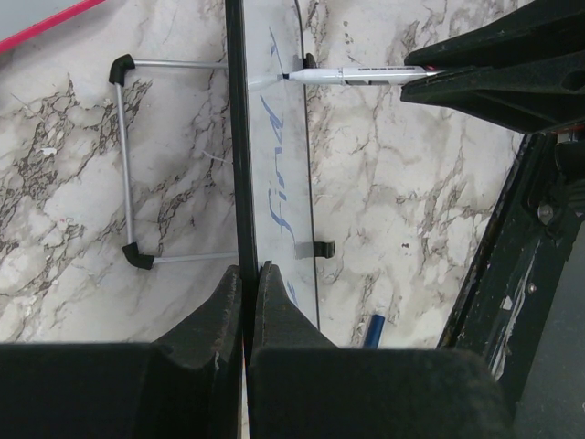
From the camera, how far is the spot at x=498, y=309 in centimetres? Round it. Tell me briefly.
About 47 cm from the camera.
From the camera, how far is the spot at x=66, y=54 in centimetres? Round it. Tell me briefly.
About 28 cm from the camera.
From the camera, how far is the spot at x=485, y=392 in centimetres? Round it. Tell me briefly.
About 3 cm from the camera.
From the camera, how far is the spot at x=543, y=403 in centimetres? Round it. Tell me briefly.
About 49 cm from the camera.
